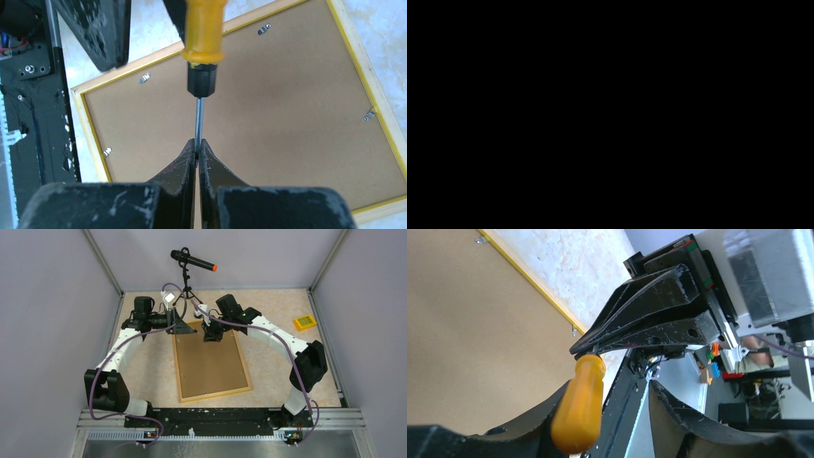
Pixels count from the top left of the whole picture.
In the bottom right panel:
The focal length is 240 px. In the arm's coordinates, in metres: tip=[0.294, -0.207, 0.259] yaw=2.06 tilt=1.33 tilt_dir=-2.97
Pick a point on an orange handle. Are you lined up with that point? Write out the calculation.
Orange handle: pixel (579, 399)
Where the gripper would land, going straight down: (464, 407)
Error right in the picture ≈ -0.048 m (as if seen from straight overhead; perspective puts the point's pixel right of the landing spot)
Error up in the picture ≈ -0.015 m (as if seen from straight overhead; perspective puts the point's pixel above the landing spot)
Picture right, in the arm's axes = (cos(yaw), sin(yaw)) = (cos(2.06), sin(2.06)) = (-0.470, 0.883)
Picture up, in the arm's axes = (-sin(yaw), cos(yaw)) = (-0.883, -0.470)
Move = error right × picture right + error up × picture up = -0.048 × (-0.470, 0.883) + (-0.015) × (-0.883, -0.470) = (0.036, -0.035) m
Target = tip + move = (0.294, -0.207) + (0.036, -0.035) = (0.330, -0.242) m
Distance to move = √(0.036² + (-0.035)²) = 0.050 m
Lined up (within 0.02 m)? 0.050 ≥ 0.02, so no
